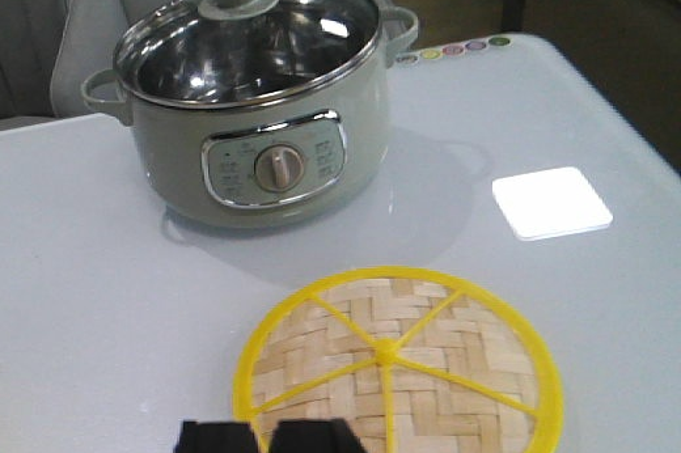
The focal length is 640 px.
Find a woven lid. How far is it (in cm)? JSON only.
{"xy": [438, 375], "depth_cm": 42.1}
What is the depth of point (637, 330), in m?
0.468
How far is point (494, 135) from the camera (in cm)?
65.6
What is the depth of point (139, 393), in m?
0.498
